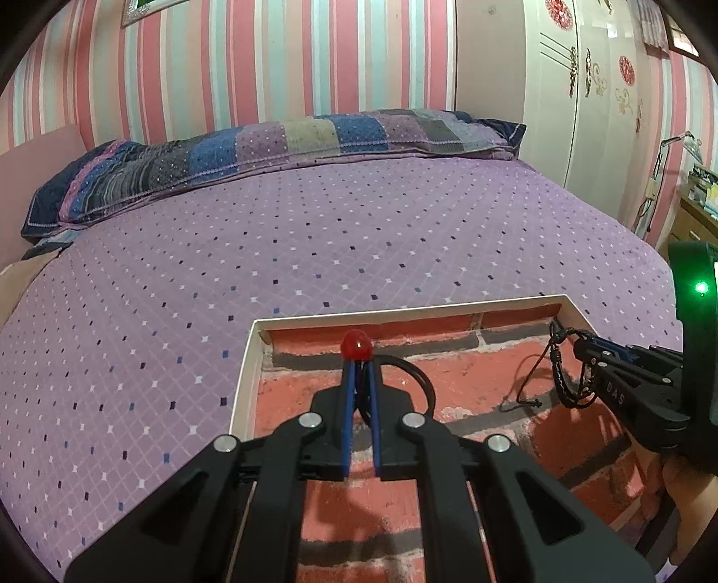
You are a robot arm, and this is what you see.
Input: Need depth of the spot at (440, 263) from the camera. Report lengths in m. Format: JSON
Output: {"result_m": 0.355}
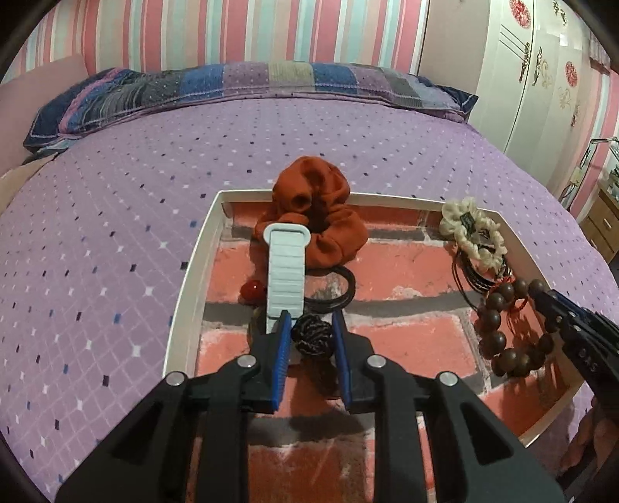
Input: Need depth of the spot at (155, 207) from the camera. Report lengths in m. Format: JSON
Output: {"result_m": 0.227}
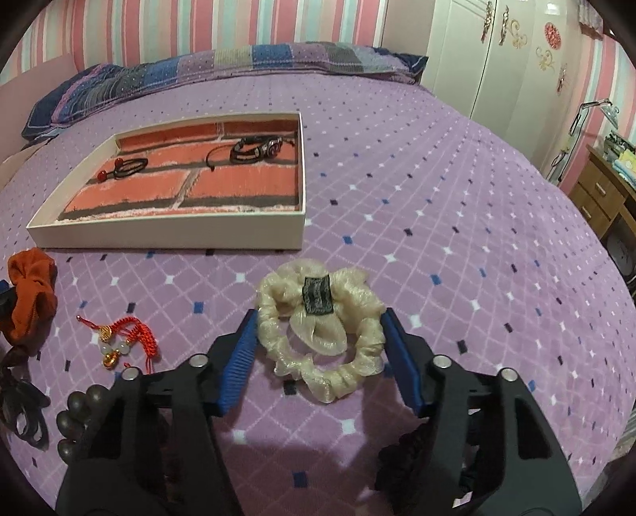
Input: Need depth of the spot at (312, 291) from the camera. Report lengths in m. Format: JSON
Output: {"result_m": 0.125}
